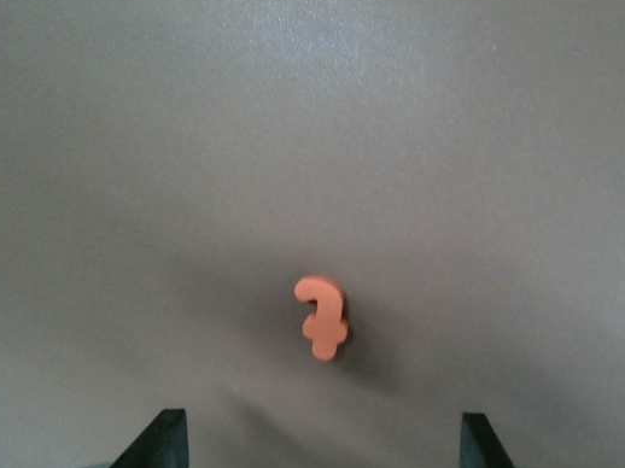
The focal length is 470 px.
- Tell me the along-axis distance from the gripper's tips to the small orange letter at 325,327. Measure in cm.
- 1.4 cm
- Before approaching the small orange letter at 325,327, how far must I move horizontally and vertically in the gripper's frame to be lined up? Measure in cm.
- 0.2 cm to the left, 3.1 cm up
